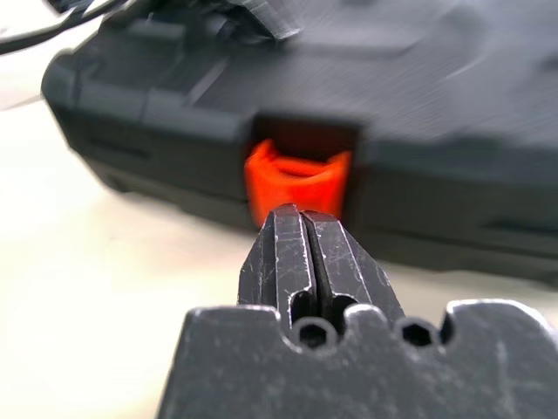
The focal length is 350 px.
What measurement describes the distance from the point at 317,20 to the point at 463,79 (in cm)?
6.6

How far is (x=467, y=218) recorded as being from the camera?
4.10 inches

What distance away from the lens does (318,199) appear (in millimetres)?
102

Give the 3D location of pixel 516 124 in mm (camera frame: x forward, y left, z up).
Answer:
(98, -69, 24)

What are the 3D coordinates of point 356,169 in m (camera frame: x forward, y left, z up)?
(0.103, -0.024, 0.012)

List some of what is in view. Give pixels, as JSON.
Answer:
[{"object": "orange latch", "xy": [296, 180]}]

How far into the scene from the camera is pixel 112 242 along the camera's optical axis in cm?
15.9

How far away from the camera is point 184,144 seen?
0.372 ft

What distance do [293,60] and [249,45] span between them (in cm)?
2.1

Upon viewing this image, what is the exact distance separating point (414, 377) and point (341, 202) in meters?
0.077

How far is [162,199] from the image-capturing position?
0.161 meters

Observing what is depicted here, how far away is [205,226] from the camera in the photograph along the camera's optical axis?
0.523ft

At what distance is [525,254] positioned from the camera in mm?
112

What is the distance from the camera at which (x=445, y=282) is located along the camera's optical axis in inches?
5.08

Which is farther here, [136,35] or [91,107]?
[136,35]

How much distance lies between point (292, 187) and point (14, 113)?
0.241m

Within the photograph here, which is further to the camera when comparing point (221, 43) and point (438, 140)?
point (221, 43)

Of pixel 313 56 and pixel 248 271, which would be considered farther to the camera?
pixel 313 56
